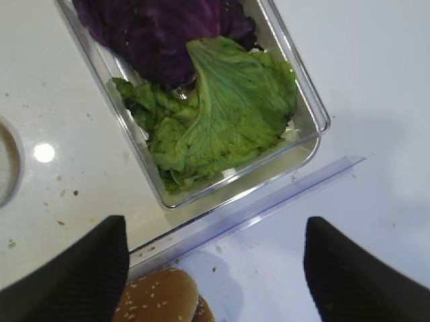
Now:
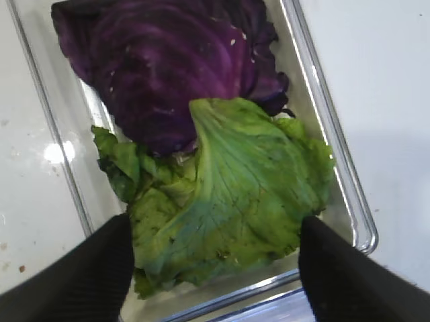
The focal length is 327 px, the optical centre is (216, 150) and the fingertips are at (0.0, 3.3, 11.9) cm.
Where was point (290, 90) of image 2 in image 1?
[257, 30]
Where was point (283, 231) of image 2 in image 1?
[266, 136]
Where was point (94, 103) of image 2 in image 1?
[110, 61]
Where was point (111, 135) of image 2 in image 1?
[128, 83]
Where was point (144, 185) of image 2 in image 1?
[159, 117]
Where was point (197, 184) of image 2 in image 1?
[200, 105]
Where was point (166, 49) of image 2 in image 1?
[163, 7]
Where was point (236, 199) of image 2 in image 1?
[229, 115]
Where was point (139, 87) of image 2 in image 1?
[147, 37]
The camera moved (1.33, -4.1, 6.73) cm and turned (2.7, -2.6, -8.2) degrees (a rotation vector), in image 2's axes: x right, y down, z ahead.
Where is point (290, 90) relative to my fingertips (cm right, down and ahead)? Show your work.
Match in image 1: (257, 30)
Lens distortion: small
Without the rotation = (257, 30) rotated by (-2.7, 2.6, 8.2) degrees = (287, 54)
Parallax in y = 54 - 90 = -36 px
Pixels from centre = 54 - 150 = -96 px
Depth = (focal length * move down - pixels from centre * move ahead) / parallax = (327 * (-4.1) - (-96) * 6.73) / (-36) = (-1340.7 - (-646.08)) / (-36) = -694.62 / (-36) = 19.3 cm
Right of the camera = (x - centre x) * depth / focal length = (290 - 216) * 19.3 / 327 = 4.4 cm
Down from the camera = (y - centre y) * depth / focal length = (90 - 150) * 19.3 / 327 = -3.5 cm
Offset = (right, down, depth) - fingertips = (4.4, -3.5, 19.3) - (0.0, 3.3, 11.9) = (4.4, -6.8, 7.4) cm
Would the fingertips close on that exact spot? no
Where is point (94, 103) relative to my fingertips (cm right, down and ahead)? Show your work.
Match in image 1: (110, 61)
Lens distortion: small
Without the rotation = (110, 61) rotated by (-2.7, 2.6, 8.2) degrees = (140, 66)
Parallax in x = 140 - 94 = 46 px
Pixels from centre = 140 - 216 = -76 px
Depth = (focal length * move right - pixels from centre * move ahead) / parallax = (327 * 1.33 - (-76) * 6.73) / 46 = (434.91 - (-511.48)) / 46 = 946.39 / 46 = 20.6 cm
Right of the camera = (x - centre x) * depth / focal length = (94 - 216) * 20.6 / 327 = -7.7 cm
Down from the camera = (y - centre y) * depth / focal length = (103 - 150) * 20.6 / 327 = -3.0 cm
Offset = (right, down, depth) - fingertips = (-7.7, -3.0, 20.6) - (0.0, 3.3, 11.9) = (-7.7, -6.3, 8.7) cm
Would the fingertips close on that exact spot? no
